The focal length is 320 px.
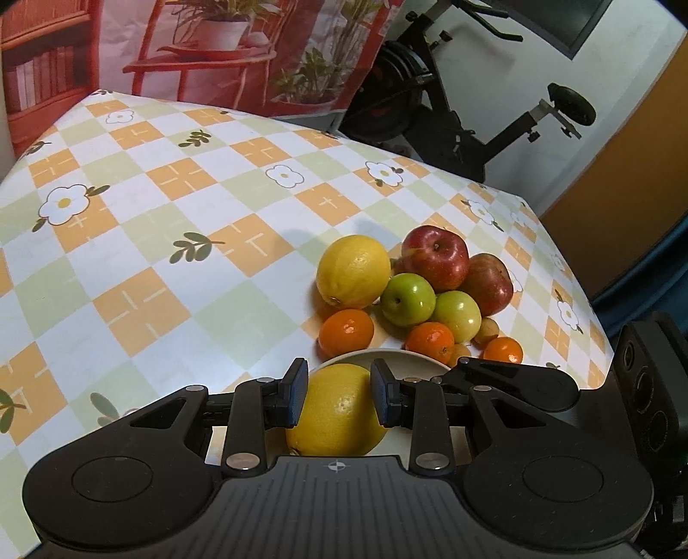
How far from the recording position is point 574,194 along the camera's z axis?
0.715 meters

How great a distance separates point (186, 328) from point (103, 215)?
0.447ft

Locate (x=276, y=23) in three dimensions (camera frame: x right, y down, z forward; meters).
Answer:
(-0.166, -0.730, 0.638)

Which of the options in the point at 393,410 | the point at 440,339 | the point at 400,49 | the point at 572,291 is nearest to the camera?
the point at 393,410

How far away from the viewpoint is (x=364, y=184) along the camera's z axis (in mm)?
387

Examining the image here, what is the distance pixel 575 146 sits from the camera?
101.8 centimetres

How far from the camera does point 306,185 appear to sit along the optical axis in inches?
13.43

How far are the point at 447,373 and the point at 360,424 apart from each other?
0.085 m

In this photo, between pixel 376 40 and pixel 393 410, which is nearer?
pixel 393 410

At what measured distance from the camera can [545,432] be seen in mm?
62

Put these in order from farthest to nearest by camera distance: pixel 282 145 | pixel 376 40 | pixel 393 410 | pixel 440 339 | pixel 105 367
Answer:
1. pixel 376 40
2. pixel 282 145
3. pixel 440 339
4. pixel 105 367
5. pixel 393 410

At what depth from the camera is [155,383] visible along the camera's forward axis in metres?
0.174

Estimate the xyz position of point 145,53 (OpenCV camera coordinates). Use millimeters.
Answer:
(-416, -515, 456)

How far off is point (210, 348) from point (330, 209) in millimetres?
196

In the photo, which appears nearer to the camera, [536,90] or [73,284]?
[73,284]

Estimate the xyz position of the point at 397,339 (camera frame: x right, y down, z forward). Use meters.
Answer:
(0.051, 0.041, 0.267)

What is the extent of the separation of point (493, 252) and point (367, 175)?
0.206 meters

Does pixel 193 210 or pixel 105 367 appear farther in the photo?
pixel 193 210

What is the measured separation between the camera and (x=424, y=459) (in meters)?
0.061

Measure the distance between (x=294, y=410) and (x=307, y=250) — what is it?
193 mm

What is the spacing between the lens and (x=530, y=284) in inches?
16.27

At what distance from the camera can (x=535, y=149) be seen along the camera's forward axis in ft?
3.759

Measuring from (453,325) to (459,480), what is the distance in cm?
21.6
